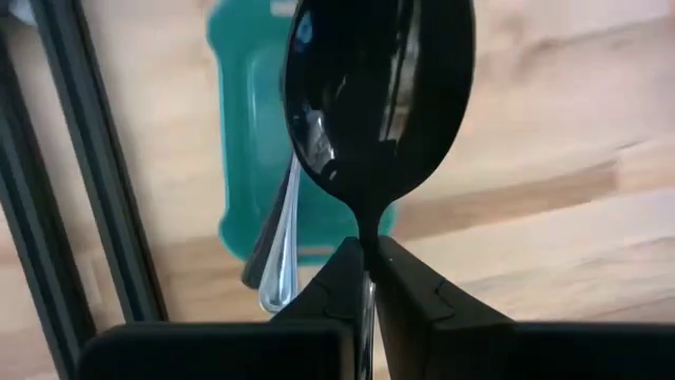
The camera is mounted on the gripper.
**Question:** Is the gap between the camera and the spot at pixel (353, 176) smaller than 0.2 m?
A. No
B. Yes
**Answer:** B

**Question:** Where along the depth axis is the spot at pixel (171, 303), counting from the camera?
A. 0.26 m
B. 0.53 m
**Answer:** A

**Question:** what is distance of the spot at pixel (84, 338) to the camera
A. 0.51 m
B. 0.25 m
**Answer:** B

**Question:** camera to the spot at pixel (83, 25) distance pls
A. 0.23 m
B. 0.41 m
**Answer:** A

